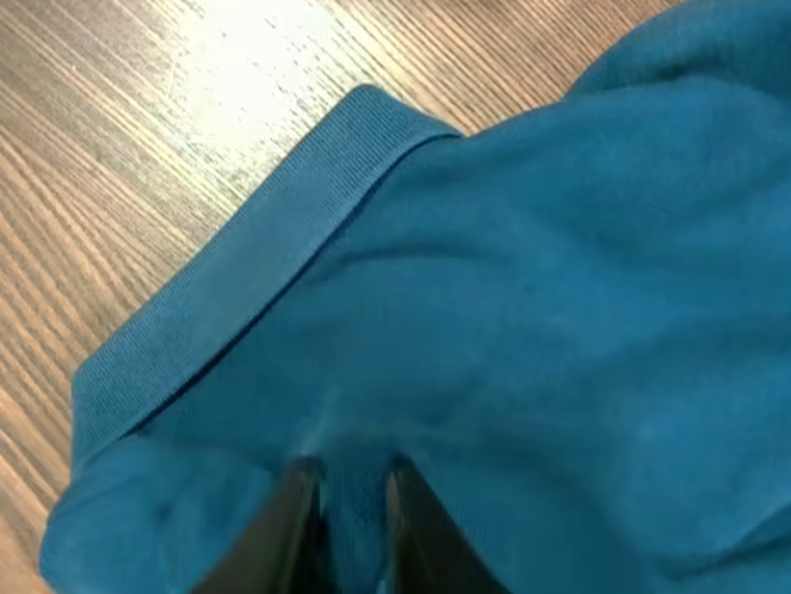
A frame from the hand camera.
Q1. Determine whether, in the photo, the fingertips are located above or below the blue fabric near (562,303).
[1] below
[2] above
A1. 1

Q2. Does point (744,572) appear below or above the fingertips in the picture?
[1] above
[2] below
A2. 2

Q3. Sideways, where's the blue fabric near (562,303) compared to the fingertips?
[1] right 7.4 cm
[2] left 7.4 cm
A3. 1

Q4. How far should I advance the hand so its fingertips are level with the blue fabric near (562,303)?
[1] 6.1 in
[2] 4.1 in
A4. 2

